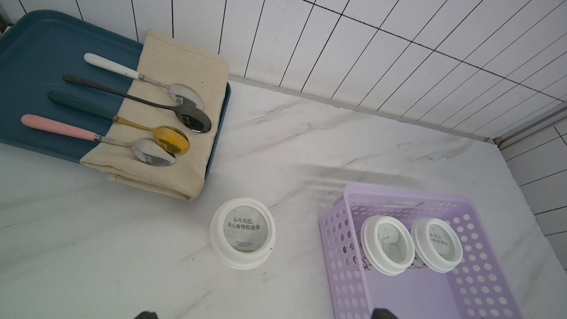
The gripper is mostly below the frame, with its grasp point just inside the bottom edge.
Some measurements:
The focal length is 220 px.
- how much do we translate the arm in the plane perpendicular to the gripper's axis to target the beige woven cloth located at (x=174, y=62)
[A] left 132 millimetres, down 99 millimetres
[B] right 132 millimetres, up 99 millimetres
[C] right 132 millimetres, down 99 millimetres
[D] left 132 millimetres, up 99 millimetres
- D
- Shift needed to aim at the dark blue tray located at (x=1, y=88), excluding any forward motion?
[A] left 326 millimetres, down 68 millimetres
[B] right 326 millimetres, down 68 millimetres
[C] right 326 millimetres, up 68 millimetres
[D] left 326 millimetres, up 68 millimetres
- D
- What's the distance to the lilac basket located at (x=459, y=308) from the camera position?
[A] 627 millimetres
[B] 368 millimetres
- B
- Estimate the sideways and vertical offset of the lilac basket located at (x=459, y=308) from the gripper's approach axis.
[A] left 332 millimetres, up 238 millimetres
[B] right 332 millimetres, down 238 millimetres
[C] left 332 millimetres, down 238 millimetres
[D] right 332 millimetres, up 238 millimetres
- B
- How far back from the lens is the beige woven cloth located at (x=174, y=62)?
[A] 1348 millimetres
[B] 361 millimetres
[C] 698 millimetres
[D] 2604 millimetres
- B
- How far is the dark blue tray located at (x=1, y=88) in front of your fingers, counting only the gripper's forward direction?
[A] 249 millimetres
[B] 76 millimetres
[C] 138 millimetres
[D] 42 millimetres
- A
